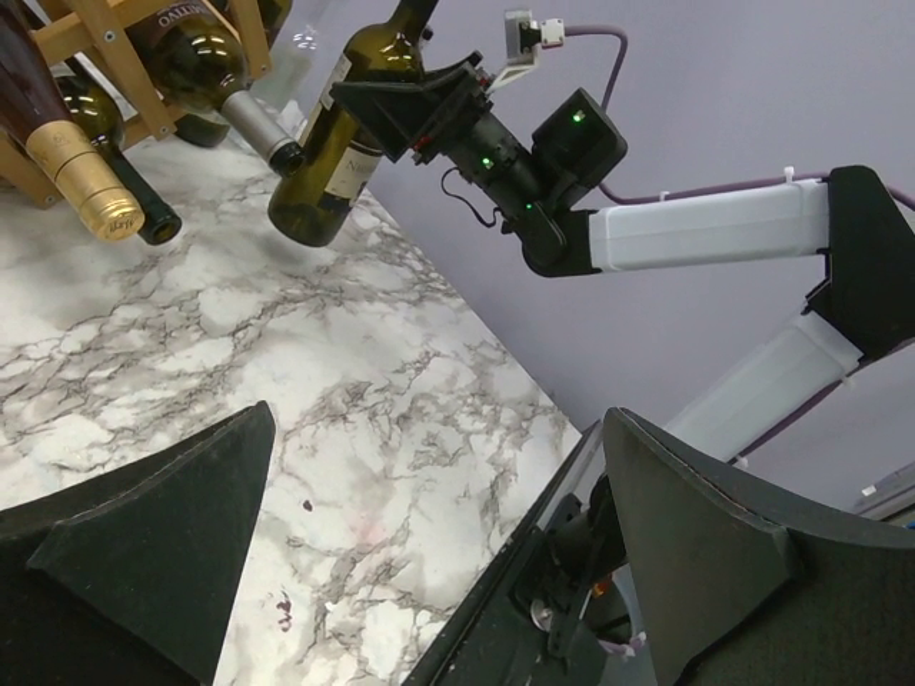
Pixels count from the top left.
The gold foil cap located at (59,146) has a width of 2.9 centimeters.
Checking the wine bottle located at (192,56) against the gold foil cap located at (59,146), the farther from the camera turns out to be the wine bottle.
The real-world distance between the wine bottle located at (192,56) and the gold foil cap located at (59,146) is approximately 16.5 centimeters.
